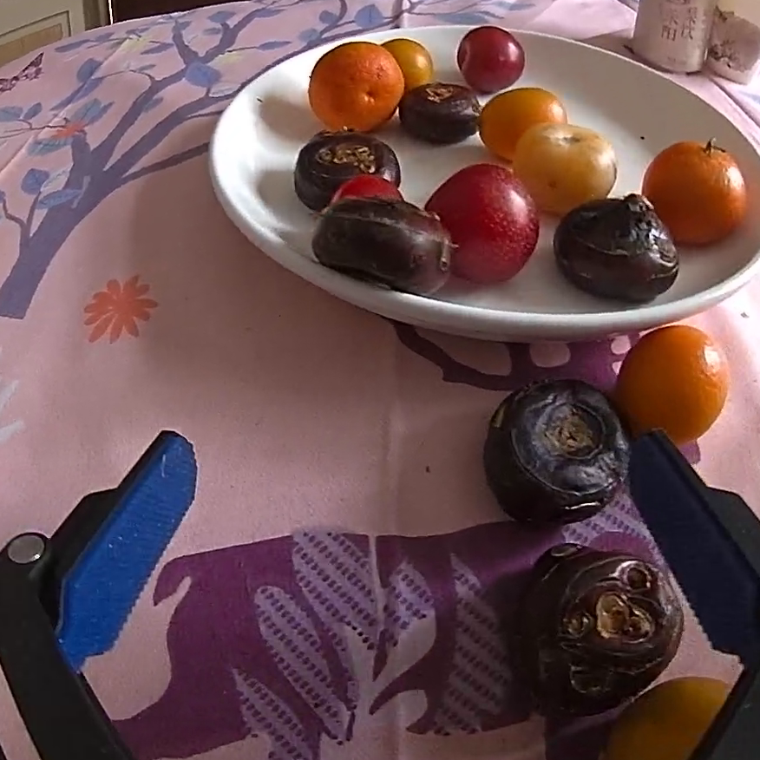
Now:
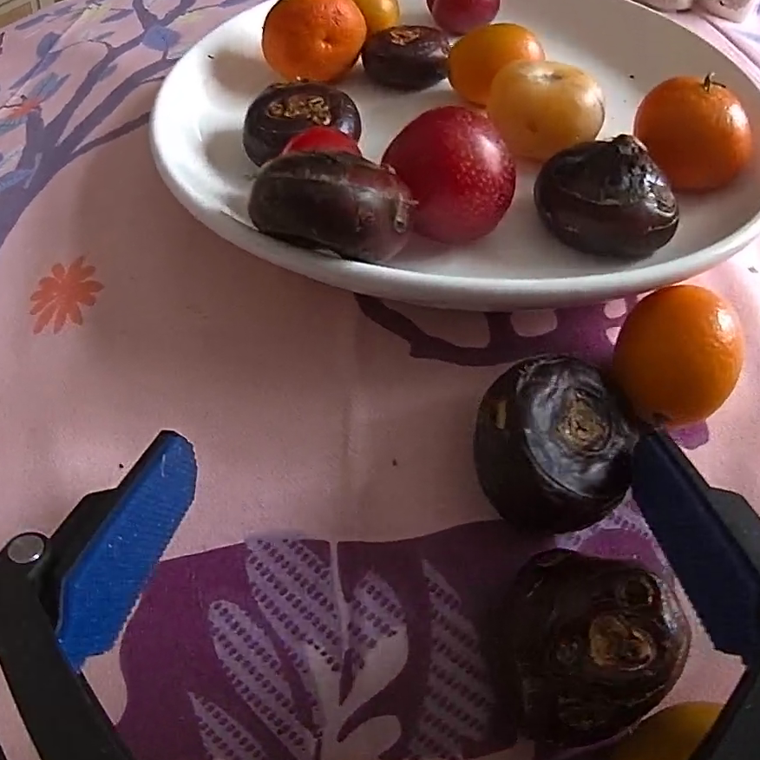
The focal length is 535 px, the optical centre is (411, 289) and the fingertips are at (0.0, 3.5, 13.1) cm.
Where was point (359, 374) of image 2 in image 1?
[398, 393]
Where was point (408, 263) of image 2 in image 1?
[447, 296]
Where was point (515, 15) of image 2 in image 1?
[538, 76]
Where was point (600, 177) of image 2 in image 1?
[612, 230]
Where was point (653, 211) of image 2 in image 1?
[656, 261]
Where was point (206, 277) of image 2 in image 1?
[258, 300]
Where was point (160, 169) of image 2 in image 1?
[221, 201]
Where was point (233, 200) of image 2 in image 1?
[286, 234]
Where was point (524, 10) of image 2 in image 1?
[546, 72]
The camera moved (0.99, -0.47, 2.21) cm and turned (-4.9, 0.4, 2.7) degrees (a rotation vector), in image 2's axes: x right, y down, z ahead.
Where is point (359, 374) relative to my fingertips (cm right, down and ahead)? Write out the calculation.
Same point in image 1: (398, 393)
Lens distortion: small
Without the rotation = (398, 393) rotated by (4.9, -0.4, -2.7) degrees = (398, 347)
Shift in x = 398 - 359 = 39 px
Pixels from centre = 398 - 411 = -13 px
Depth = (focal length × move right - pixels from centre × move ahead) / shift = (535 × 0.99 - (-13) × 2.21) / 39 = (529.65 - (-28.73)) / 39 = 558.38 / 39 = 14.3 cm
Right of the camera = (x - centre x) × depth / focal length = (359 - 411) × 14.3 / 535 = -1.4 cm
Down from the camera = (y - centre y) × depth / focal length = (374 - 289) × 14.3 / 535 = 2.3 cm
From the fingertips = (right, down, depth) - fingertips = (-1.4, 2.3, 14.3) - (0.0, 3.5, 13.1) = (-1.4, -1.2, 1.2) cm
Between the fingers? no
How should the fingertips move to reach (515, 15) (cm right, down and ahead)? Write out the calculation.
Same point in image 1: (538, 76)
Lens distortion: too large to triangulate
Depth ≈ 27.4 cm
Right of the camera ≈ 6.0 cm
Down from the camera ≈ -15.7 cm
From the fingertips = (right, down, depth) - fingertips = (6.0, -15.7, 27.4) - (0.0, 3.5, 13.1) = (6.0, -19.2, 14.3) cm
Between the fingers? no
